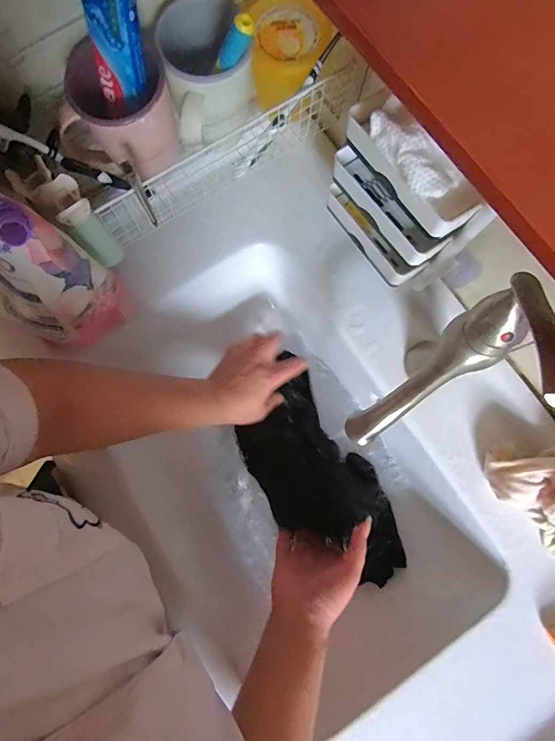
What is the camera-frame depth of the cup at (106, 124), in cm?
36.2
